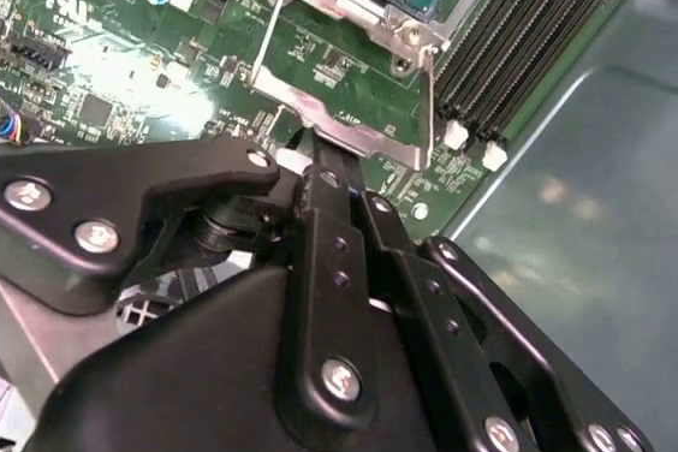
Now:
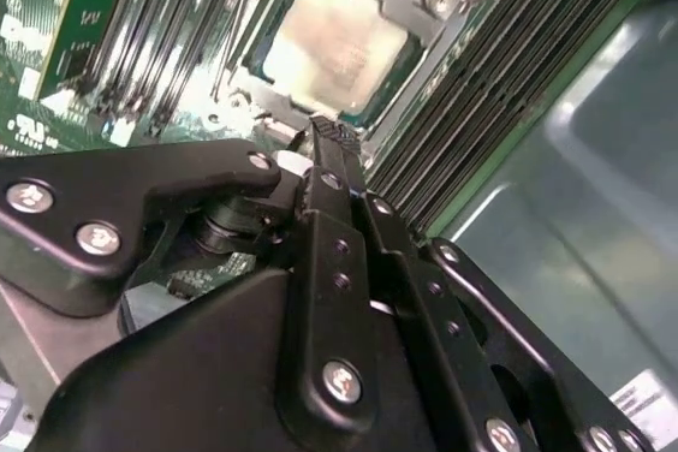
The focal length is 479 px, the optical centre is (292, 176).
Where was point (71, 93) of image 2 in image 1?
out of view
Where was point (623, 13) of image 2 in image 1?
out of view
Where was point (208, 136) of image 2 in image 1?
[270, 17]
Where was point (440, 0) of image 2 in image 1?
out of view
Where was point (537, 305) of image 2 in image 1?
[665, 165]
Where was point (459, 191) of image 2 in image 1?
[538, 85]
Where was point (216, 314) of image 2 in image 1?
on the gripper
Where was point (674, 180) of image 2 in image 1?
out of view
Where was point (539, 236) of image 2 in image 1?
[649, 101]
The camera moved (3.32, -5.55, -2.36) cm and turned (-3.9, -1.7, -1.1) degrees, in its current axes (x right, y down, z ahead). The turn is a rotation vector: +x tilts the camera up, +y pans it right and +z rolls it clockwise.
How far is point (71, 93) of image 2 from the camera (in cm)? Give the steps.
In image 1: out of view, so can't triangulate
Depth by eye: about 17.0 cm
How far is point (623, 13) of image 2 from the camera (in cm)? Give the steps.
In image 1: out of view, so can't triangulate
Depth by eye: about 17.7 cm
